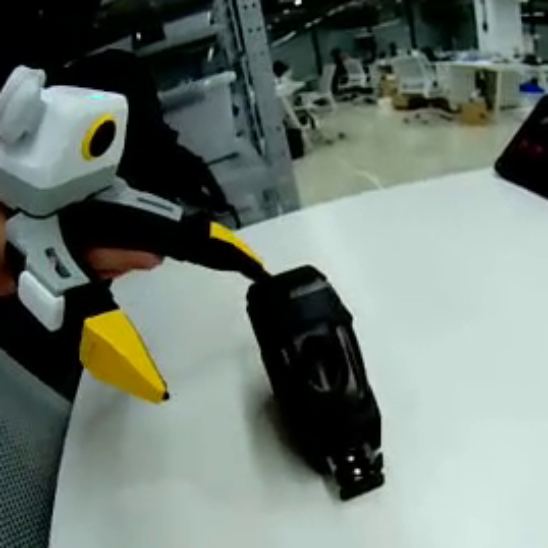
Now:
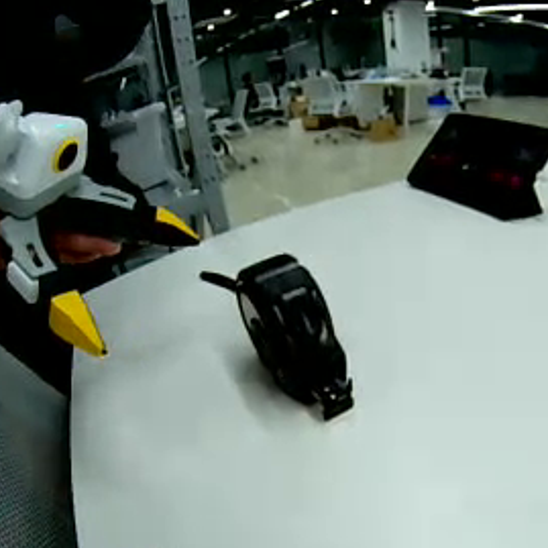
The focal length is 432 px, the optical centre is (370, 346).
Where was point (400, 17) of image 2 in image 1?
[491, 0]
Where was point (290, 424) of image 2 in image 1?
[297, 497]
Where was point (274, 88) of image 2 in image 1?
[363, 65]
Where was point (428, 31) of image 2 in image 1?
[520, 17]
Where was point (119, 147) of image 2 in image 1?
[180, 120]
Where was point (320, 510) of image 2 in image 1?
out of view
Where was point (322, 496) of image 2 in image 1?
out of view
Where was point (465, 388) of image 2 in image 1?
[536, 475]
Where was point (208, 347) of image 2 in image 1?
[228, 364]
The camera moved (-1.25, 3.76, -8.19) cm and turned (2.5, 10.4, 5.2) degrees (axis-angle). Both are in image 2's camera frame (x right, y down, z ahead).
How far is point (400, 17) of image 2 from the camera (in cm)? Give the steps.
Match in image 1: (491, 0)
Lens distortion: too large to triangulate
Estimated depth ≈ 438.7 cm
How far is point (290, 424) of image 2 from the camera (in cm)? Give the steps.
Match in image 1: (297, 497)
Lens distortion: too large to triangulate
Estimated depth ≈ 27.1 cm
